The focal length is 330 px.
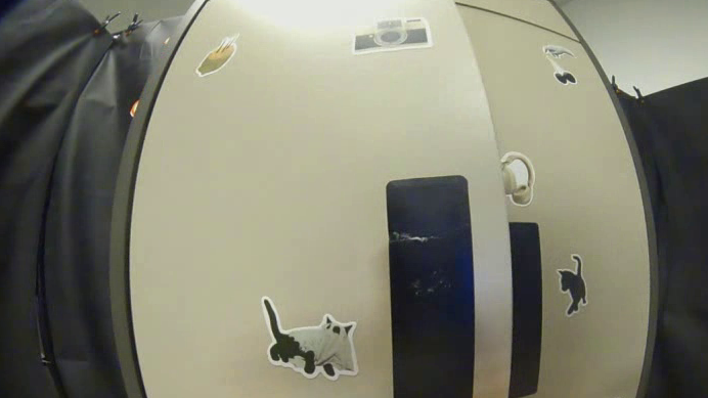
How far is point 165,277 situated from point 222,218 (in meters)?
0.053

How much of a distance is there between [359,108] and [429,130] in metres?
0.038

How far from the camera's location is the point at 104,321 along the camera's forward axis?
0.468 m

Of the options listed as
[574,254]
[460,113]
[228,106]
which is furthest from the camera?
[574,254]

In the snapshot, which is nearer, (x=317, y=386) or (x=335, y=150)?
(x=317, y=386)

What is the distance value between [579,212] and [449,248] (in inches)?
9.13

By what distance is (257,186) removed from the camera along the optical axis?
16.2 centimetres

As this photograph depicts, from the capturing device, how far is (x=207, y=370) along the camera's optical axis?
13.7 cm

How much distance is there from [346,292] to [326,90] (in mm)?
122

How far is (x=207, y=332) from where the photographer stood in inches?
5.65

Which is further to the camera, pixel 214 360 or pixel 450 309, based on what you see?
pixel 214 360

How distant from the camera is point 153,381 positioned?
0.141 metres

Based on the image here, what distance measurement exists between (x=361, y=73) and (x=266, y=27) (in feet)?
0.340

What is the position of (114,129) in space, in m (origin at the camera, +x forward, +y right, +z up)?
(0.560, -0.515, 0.207)

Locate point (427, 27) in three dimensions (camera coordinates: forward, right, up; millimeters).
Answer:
(181, 43, 129)

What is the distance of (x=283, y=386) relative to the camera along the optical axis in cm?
12.8

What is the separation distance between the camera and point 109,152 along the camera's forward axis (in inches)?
21.56

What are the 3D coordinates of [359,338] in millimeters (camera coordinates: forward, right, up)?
(130, 2, -68)

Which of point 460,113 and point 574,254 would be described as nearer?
point 460,113

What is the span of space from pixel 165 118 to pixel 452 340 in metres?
0.229

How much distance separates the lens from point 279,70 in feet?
0.614

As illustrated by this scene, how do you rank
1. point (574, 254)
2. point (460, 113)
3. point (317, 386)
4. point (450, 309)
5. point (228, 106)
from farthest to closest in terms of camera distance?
point (574, 254), point (228, 106), point (460, 113), point (317, 386), point (450, 309)

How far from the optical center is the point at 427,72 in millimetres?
167
